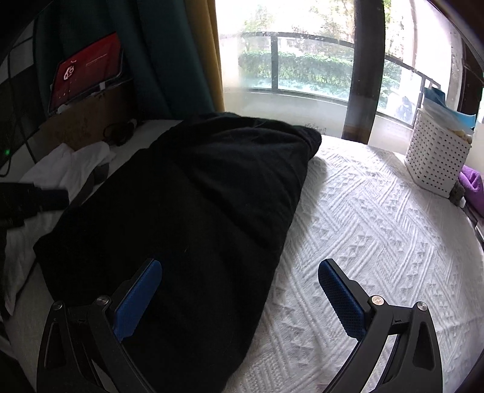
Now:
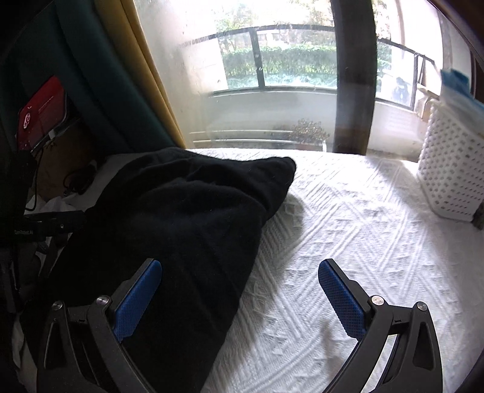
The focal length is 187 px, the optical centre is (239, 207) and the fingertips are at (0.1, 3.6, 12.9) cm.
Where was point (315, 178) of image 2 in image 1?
[331, 150]
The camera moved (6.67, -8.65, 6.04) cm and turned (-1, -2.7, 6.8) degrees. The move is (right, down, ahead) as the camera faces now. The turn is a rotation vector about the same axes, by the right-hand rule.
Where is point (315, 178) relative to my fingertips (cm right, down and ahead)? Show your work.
Match in image 1: (331, 150)
Lens distortion: too large to triangulate
Depth by eye ≈ 21.6 cm
Right of the camera ≈ 9.3 cm
Down from the camera ≈ -3.7 cm
From the fingertips = (right, down, depth) - fingertips = (9.3, -3.7, 21.6) - (0.1, 3.6, 12.9) = (9.2, -7.3, 8.7) cm
Between the fingers? no
